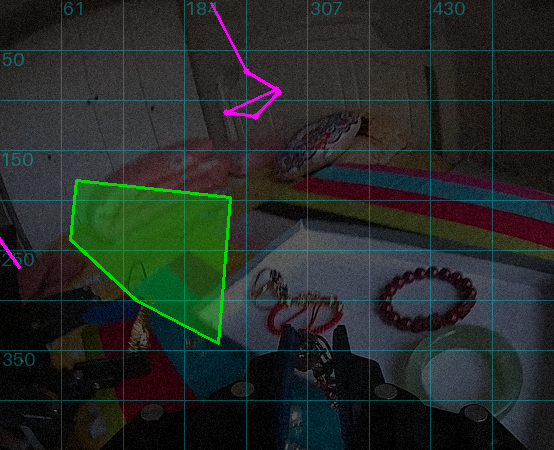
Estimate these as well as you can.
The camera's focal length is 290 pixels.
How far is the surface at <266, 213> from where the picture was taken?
47.9 cm
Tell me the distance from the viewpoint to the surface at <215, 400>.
7.1 cm
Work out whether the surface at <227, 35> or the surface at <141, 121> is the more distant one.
the surface at <141, 121>
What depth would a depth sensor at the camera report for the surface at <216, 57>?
188.1 cm
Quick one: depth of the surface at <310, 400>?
17.0 cm
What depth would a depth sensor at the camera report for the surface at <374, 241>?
28.8 cm
